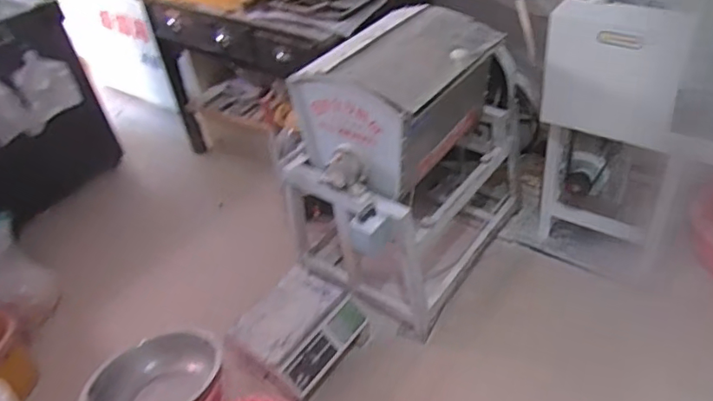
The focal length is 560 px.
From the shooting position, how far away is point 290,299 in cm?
182.8

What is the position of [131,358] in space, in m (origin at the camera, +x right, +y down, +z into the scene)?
(-0.595, 0.416, 1.595)

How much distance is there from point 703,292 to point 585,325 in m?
0.44

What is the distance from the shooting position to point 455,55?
1559 mm

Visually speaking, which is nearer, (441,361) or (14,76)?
(441,361)

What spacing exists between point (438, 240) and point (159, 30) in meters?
1.54

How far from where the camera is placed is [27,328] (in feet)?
6.38

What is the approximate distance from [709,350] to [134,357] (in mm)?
1821

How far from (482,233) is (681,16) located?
3.315 feet

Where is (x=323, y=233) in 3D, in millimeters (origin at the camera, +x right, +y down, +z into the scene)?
(-131, 130, 2332)

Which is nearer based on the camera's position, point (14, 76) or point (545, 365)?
point (545, 365)

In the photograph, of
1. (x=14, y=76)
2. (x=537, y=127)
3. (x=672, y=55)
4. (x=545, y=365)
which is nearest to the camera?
(x=672, y=55)

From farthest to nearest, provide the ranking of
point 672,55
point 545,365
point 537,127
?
point 537,127 → point 545,365 → point 672,55

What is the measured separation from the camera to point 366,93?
1.45m

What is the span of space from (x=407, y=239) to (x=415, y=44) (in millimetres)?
571

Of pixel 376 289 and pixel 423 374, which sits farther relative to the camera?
pixel 376 289

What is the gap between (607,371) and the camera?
184.4 cm

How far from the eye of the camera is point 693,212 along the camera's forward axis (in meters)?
1.92

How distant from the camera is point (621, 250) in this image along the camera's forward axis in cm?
205.3

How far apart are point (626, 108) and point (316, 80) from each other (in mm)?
1013

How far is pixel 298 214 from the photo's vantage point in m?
2.00

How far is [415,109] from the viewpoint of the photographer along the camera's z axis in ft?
4.65

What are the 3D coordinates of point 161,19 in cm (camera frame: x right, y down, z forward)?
(-84.5, -79.4, 249.3)
